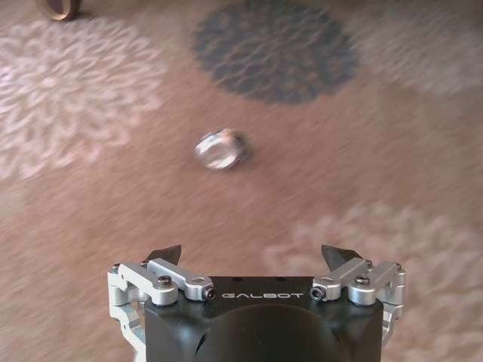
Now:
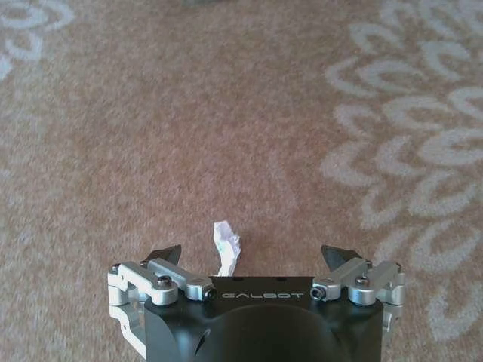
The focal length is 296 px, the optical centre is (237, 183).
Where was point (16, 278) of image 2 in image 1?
out of view
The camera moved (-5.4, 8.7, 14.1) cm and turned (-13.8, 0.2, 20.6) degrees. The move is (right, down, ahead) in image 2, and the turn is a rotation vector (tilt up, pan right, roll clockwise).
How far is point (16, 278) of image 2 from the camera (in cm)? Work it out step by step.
Match in image 1: out of view, so can't triangulate
Estimated depth ≈ 23.6 cm
